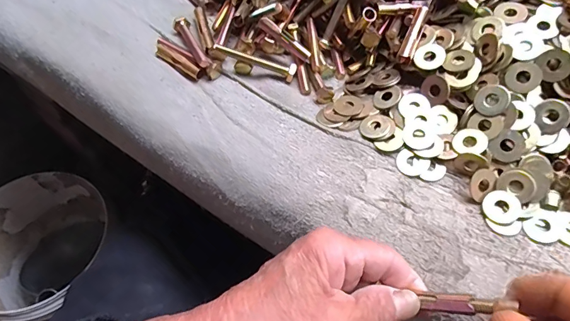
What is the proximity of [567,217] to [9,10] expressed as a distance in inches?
19.22

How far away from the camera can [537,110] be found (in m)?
0.270

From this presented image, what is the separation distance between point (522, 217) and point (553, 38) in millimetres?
126

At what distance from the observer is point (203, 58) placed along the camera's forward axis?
322 mm

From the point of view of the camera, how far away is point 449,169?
279mm

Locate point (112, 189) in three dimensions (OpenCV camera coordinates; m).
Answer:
(-0.343, 0.058, 0.817)

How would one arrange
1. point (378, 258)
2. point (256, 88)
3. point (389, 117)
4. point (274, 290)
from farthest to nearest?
point (256, 88) → point (389, 117) → point (378, 258) → point (274, 290)

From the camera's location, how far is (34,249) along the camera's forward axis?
786 millimetres

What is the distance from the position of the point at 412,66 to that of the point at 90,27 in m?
0.275

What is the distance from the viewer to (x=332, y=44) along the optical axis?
1.105ft

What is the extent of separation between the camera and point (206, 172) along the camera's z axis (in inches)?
11.83

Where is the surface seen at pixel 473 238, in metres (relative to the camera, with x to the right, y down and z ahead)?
(0.116, 0.048, 0.253)

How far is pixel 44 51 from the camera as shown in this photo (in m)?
0.360

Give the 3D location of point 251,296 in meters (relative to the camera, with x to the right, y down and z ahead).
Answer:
(-0.016, 0.066, 0.198)

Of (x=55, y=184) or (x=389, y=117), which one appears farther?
(x=55, y=184)

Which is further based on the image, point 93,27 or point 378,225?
point 93,27

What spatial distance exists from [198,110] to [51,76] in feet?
0.516

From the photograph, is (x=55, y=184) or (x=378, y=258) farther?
(x=55, y=184)

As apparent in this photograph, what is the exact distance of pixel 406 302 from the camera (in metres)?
0.214

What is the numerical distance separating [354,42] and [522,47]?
0.120 m

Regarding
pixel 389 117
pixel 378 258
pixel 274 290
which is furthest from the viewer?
pixel 389 117

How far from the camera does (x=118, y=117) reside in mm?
331
